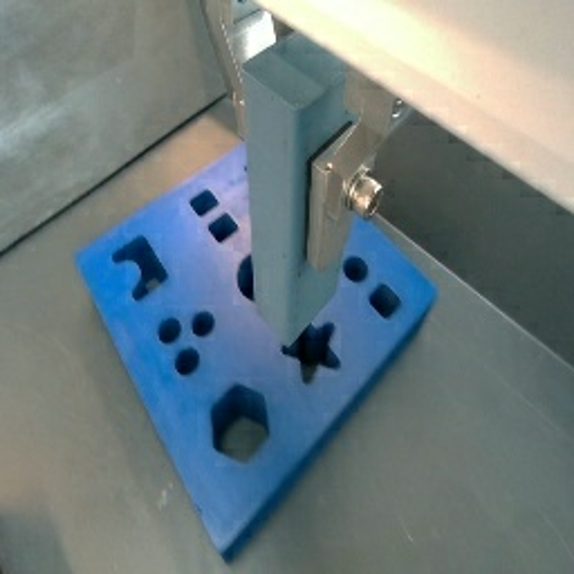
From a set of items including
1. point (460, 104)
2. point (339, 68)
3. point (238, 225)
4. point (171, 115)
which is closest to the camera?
point (460, 104)

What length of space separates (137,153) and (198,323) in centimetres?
24.1

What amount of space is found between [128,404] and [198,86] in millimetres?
337

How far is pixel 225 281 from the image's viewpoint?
29.8cm

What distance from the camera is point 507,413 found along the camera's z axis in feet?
0.990

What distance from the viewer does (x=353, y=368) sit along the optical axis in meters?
0.263

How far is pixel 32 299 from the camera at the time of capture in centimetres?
34.4

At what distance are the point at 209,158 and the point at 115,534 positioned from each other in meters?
0.323

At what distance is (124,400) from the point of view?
0.301m

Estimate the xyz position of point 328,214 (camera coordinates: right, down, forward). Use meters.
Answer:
(0.017, -0.020, 0.125)

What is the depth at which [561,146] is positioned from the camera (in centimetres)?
5.8

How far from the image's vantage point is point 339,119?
0.385ft

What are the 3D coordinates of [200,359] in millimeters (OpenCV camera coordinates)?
(-60, 41, 265)

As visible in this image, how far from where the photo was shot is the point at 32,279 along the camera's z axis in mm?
355

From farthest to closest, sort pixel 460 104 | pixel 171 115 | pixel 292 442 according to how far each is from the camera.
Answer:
pixel 171 115 > pixel 292 442 > pixel 460 104

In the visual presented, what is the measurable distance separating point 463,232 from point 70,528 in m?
0.392

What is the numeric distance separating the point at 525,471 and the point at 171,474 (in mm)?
284

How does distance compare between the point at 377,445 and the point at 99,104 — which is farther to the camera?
the point at 99,104

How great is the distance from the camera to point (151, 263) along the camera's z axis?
13.10 inches

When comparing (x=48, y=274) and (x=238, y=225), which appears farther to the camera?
(x=48, y=274)

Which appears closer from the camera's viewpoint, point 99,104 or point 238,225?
point 238,225

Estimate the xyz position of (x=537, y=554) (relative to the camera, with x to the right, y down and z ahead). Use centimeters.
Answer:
(18.8, 14.7, 25.4)

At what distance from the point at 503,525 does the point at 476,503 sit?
0.067 feet
